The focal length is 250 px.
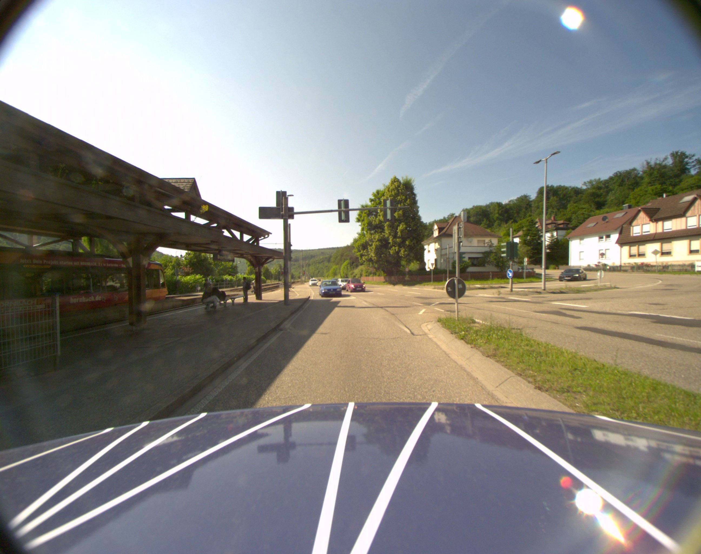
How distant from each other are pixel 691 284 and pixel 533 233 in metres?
46.8

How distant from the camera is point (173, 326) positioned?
30.4 feet

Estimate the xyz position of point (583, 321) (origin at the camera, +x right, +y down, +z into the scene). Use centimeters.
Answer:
(714, 129, 759)

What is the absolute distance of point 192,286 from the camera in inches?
1319

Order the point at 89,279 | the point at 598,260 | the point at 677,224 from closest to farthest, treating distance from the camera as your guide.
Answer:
the point at 89,279
the point at 677,224
the point at 598,260

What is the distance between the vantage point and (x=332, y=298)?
20059 mm

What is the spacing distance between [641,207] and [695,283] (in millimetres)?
28526

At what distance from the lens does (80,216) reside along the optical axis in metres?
4.66

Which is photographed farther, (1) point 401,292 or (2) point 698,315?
(1) point 401,292

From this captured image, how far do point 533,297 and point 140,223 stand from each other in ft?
59.6

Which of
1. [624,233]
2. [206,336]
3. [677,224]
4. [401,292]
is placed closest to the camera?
[206,336]

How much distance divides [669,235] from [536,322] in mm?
46049

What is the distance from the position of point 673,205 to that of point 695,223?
5703 millimetres

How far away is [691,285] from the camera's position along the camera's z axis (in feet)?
56.2

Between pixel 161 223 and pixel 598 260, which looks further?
pixel 598 260

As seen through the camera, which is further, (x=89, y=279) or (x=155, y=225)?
(x=89, y=279)

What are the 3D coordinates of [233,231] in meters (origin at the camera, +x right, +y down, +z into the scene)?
(-6.92, -2.83, 14.41)

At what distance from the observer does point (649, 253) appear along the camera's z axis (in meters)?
36.1

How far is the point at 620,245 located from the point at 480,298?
43.9 metres

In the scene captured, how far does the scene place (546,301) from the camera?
12.5m

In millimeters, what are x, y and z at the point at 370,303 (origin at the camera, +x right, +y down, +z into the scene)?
(1125, 1444, 14672)

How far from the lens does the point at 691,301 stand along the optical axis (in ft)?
34.1

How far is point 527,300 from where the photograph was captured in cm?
1310
